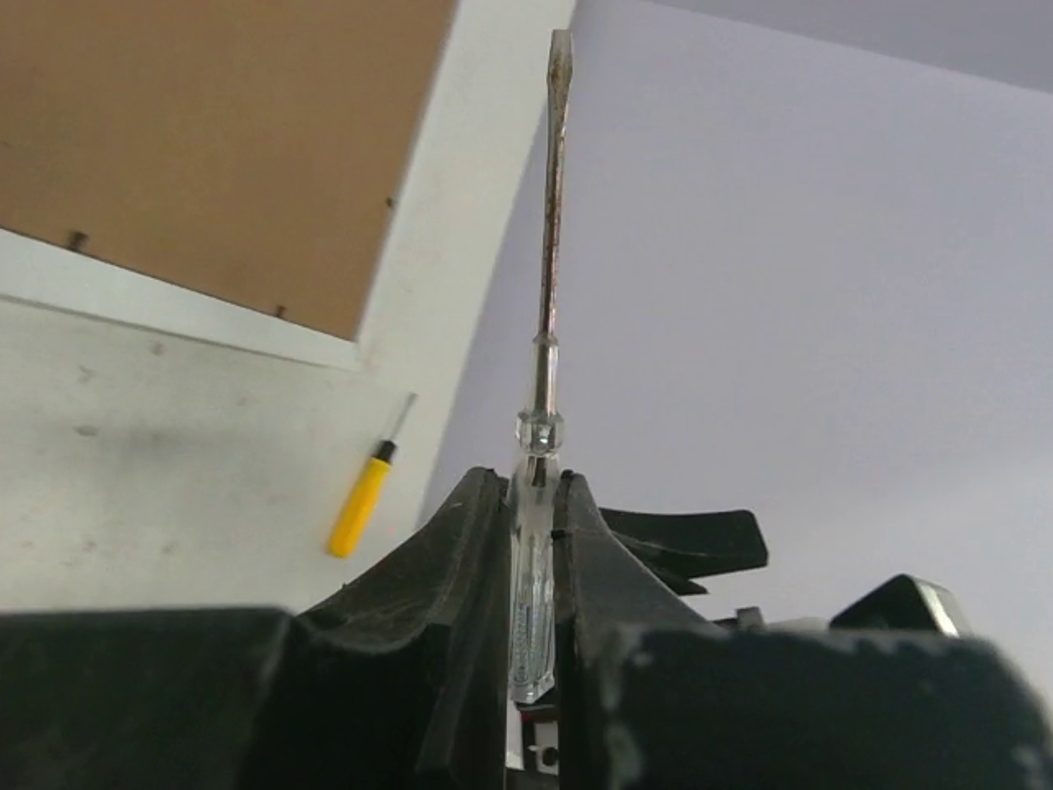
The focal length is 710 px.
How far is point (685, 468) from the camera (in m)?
0.79
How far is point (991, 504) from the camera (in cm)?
75.5
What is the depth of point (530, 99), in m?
0.73
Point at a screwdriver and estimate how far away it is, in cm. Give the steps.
Location: (352, 517)
Endpoints: (337, 554), (408, 393)
Apparent size = √((408 − 337)² + (554 − 393)²) = 176 px
Actual size ≈ 15.1 cm
Distance = focal length × actual size / apparent size = 710 × 15.1 / 176 = 60.9 cm
